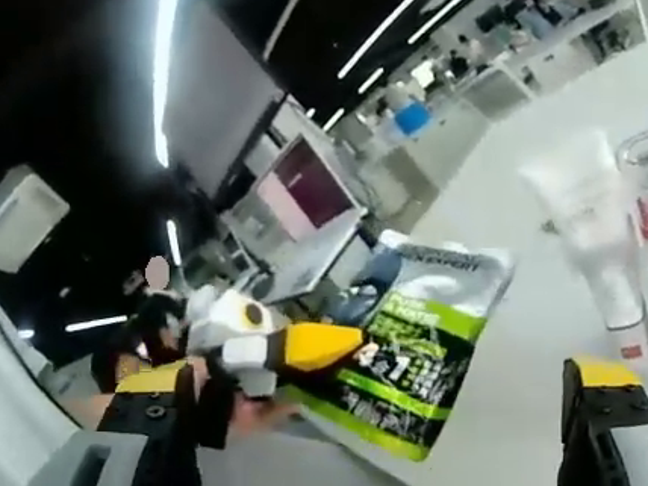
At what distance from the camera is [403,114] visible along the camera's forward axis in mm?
2939

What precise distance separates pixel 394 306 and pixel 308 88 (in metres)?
4.84

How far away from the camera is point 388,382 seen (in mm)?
162

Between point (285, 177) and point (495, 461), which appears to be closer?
point (495, 461)

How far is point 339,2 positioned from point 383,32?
38.84 inches

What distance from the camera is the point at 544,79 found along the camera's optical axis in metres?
1.69

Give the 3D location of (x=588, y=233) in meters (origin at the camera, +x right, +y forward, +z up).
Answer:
(0.156, 0.144, 0.004)

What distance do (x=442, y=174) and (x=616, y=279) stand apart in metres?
2.99

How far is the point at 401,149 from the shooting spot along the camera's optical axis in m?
3.23

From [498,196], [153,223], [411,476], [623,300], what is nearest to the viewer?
[623,300]

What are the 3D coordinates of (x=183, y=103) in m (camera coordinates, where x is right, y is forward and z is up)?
(-0.420, 0.809, 0.389)

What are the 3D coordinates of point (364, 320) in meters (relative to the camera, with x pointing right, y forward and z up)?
(0.025, 0.202, -0.050)

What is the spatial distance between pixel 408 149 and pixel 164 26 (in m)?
2.45

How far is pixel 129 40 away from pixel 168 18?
45.6cm

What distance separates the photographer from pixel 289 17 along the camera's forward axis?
2.98 meters

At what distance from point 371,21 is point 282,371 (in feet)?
15.64

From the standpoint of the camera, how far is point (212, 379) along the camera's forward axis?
0.24m

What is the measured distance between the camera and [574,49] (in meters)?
1.43

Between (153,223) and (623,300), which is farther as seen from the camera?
(153,223)

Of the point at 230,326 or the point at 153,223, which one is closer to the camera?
the point at 230,326

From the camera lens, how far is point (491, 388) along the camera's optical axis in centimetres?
26.5

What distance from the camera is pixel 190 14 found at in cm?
57.2

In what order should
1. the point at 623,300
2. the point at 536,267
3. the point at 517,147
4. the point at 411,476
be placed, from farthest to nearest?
the point at 517,147 → the point at 536,267 → the point at 411,476 → the point at 623,300
